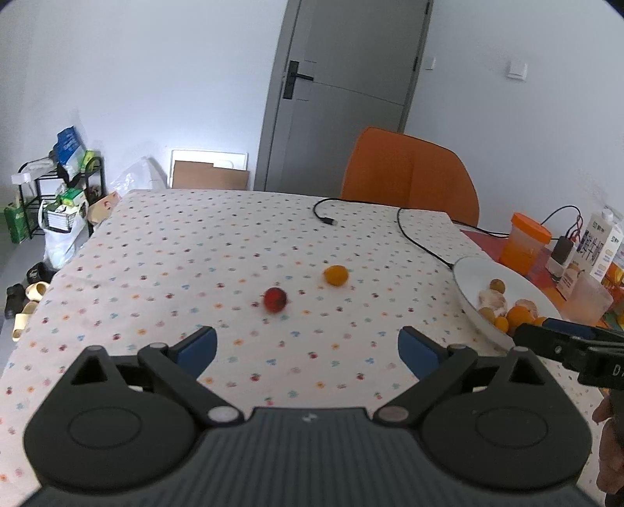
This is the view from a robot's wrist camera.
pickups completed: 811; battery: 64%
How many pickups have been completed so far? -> So far, 811 pickups have been completed.
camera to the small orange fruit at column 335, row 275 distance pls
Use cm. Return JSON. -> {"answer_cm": 33.8}
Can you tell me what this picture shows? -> A black gripper reaches over a table with a spotted cover, where two small round fruits lie near a white plate of food, with a chair and a grey door behind.
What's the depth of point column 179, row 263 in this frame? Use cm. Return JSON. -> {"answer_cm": 31.8}
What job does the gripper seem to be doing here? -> It seems to be picking up small fruits from the table, perhaps to put them on the plate.
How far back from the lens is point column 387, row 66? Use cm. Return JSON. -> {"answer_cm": 145.0}
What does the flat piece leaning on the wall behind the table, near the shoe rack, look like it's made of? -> It looks like it's made of brown cardboard.
